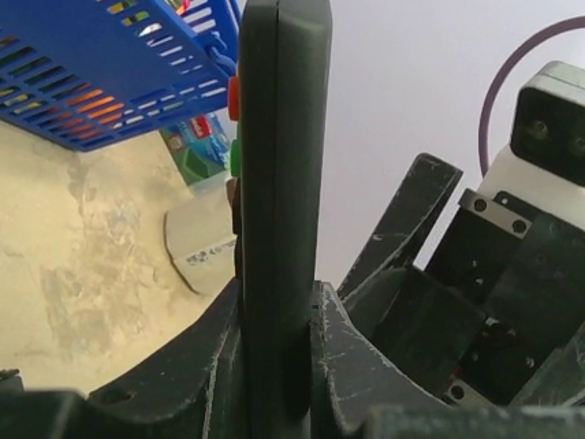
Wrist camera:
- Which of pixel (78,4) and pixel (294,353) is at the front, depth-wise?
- Pixel (294,353).
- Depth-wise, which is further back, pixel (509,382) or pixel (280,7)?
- Pixel (509,382).
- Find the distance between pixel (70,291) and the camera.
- 0.475 m.
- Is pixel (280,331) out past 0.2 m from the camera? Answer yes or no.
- No.
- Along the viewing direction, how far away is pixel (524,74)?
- 0.744 m.
